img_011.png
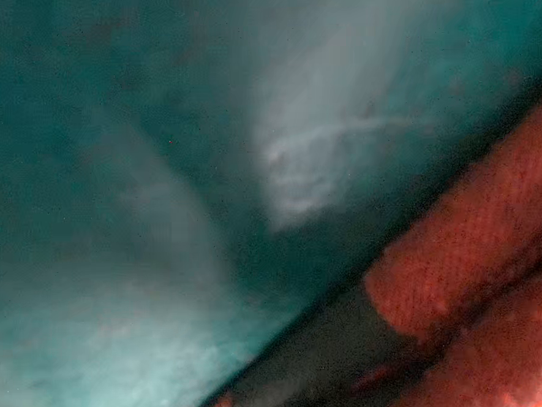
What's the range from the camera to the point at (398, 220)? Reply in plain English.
Approximately 0.068 metres.
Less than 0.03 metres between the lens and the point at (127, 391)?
nope
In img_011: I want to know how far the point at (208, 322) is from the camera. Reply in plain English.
0.064 metres, roughly.
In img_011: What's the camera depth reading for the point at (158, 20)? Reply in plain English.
Roughly 0.032 metres.
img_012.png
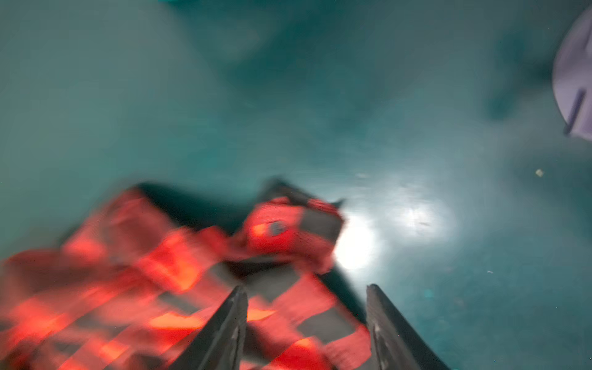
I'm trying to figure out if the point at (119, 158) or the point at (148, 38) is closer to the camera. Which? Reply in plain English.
Looks like the point at (148, 38).
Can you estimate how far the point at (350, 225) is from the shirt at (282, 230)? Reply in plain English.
My estimate is 0.057 metres.
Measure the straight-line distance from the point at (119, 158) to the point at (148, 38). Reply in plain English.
roughly 0.097 metres
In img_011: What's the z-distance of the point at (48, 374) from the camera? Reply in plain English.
It's roughly 0.056 metres from the lens.
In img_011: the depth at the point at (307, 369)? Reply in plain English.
Close to 0.075 metres.
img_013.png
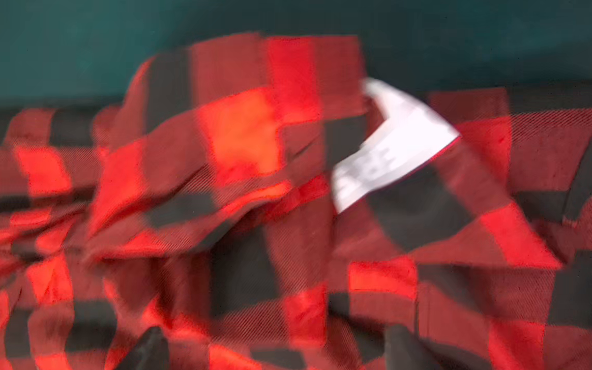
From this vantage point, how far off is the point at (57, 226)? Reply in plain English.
Roughly 0.261 metres.
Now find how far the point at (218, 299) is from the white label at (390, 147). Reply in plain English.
About 0.117 metres.
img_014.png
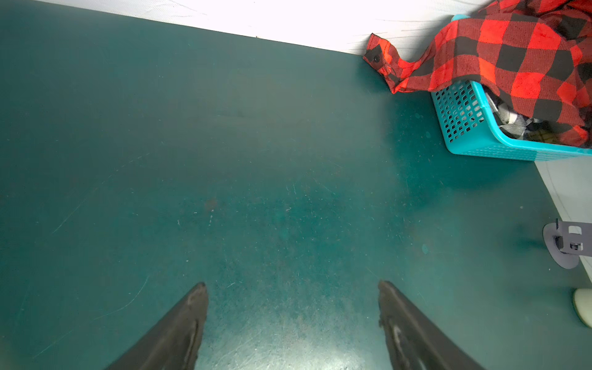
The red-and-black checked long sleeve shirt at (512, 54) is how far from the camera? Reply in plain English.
It's 0.364 metres away.
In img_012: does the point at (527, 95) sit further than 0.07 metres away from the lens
yep
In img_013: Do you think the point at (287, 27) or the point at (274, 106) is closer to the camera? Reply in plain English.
Closer: the point at (274, 106)
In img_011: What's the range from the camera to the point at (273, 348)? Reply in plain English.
I'd estimate 0.081 metres.
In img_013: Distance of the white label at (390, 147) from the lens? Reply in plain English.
The white label at (390, 147) sits about 0.167 metres away.
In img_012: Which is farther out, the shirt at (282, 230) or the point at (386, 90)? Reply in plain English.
the shirt at (282, 230)
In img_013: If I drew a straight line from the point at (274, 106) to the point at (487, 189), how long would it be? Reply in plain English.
Roughly 0.100 metres.
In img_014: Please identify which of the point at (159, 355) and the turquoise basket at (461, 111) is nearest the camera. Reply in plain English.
Should be the point at (159, 355).
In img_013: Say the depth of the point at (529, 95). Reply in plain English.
It's roughly 0.170 metres from the lens.
